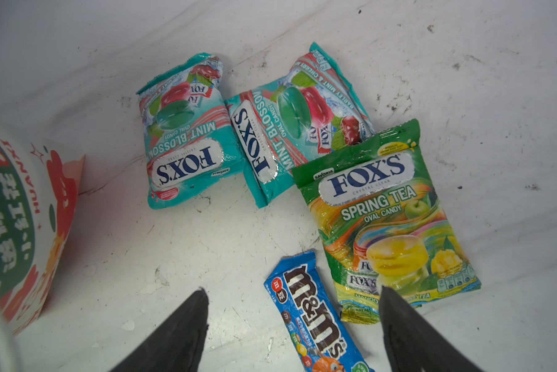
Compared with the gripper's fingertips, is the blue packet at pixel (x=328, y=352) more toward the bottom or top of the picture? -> bottom
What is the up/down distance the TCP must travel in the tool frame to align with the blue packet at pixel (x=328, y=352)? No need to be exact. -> down 5 inches
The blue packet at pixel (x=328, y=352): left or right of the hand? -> right
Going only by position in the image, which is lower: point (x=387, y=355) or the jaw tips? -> point (x=387, y=355)
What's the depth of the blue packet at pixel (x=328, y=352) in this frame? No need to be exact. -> about 8 inches
